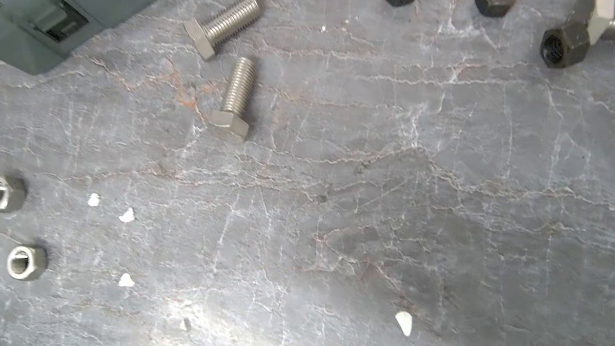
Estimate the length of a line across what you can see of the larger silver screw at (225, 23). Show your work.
True size ≈ 5.0 cm
Opposite edges: (193, 42), (259, 5)
Size in pixels = √((259 − 193)² + (42 − 5)²) = 76 px
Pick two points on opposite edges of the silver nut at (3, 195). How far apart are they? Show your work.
True size ≈ 2.4 cm
Opposite edges: (3, 176), (3, 212)
Size in pixels = 212 − 176 = 36 px
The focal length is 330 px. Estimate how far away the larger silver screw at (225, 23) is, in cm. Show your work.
Depth = focal length × true size / size in pixels = 330 × 5.0 / 76 = 21.7 cm
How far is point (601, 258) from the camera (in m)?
0.18
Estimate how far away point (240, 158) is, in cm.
22.0
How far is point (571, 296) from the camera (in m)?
0.18
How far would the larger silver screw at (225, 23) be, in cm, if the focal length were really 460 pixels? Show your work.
Depth = focal length × true size / size in pixels = 460 × 5.0 / 76 = 30.3 cm
